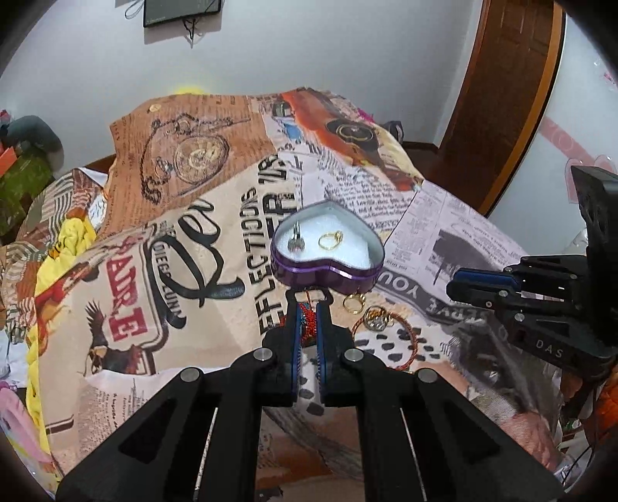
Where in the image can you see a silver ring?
(297, 241)

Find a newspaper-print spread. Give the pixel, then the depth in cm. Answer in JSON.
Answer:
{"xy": [194, 269], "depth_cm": 23.0}

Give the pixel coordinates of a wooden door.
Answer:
(503,97)

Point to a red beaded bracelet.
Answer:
(308, 323)

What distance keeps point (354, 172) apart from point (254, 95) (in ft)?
1.89

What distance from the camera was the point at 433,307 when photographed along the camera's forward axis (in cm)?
19.7

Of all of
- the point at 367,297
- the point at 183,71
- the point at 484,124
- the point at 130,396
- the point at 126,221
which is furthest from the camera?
the point at 484,124

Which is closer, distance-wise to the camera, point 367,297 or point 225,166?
point 367,297

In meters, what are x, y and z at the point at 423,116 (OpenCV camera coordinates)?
(0.976, -1.133, 1.645)

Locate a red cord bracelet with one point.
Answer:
(405, 348)

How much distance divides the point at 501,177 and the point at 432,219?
1.04 metres

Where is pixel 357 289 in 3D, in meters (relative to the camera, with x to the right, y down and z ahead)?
(0.043, 0.037, 0.206)

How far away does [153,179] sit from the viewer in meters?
0.40

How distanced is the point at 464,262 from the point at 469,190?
1.81 m

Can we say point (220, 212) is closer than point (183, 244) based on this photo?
No

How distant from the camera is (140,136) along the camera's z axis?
0.39m

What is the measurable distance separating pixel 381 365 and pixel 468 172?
2.14m

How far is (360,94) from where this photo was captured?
4.421ft

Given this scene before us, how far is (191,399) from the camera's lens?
54 mm

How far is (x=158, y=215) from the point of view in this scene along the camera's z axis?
0.38 m

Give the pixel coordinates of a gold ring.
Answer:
[331, 240]

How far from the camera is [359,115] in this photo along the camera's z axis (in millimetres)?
655

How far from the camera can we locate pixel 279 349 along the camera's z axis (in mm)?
86
